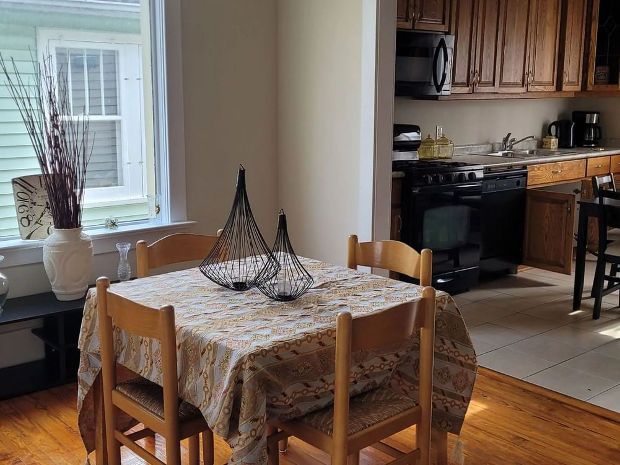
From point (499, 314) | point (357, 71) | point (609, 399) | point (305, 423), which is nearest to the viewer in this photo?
point (305, 423)

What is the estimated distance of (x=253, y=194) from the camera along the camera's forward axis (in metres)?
4.47

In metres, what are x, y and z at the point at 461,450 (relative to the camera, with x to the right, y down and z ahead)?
(0.55, 0.79, 2.62)

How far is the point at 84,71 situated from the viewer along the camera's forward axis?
3759 millimetres

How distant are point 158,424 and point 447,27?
148 inches

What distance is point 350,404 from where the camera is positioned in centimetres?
222

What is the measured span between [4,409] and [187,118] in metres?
1.80

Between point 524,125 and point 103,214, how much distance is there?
13.2 ft

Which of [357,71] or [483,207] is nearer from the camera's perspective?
[357,71]

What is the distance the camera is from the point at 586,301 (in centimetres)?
499

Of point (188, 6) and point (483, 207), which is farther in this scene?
point (483, 207)

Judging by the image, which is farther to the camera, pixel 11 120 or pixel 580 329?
pixel 580 329

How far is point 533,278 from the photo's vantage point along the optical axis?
5.59m

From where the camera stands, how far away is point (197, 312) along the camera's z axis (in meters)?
2.25

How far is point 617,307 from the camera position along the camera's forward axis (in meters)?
4.85

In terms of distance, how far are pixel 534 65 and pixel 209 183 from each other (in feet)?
10.2

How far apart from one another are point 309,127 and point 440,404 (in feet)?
7.43

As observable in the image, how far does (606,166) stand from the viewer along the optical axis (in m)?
6.27

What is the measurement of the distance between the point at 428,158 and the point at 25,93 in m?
2.90

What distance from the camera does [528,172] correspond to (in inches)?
214

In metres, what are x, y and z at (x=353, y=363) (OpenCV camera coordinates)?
(0.13, 0.40, 2.20)

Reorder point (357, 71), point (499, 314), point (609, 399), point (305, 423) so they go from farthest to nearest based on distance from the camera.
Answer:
point (499, 314)
point (357, 71)
point (609, 399)
point (305, 423)

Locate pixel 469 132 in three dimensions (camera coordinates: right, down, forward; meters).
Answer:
(1.31, -0.82, 5.93)
